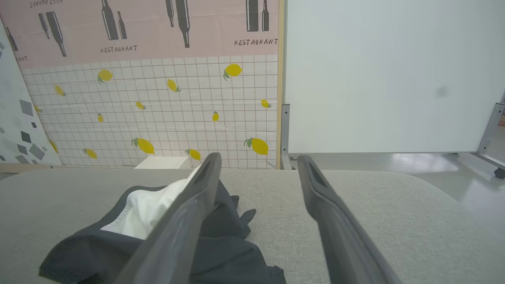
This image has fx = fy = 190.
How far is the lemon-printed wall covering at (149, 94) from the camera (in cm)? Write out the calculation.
Physical span ≈ 45.5 cm
Edge pixels: (149, 59), (149, 155)
Apparent span = 155 - 59 = 96 px
Depth = focal length * physical span / apparent span = 190 * 45.5 / 96 = 90.1 cm
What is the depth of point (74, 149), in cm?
101.2
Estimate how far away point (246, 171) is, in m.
0.423
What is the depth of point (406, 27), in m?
0.798
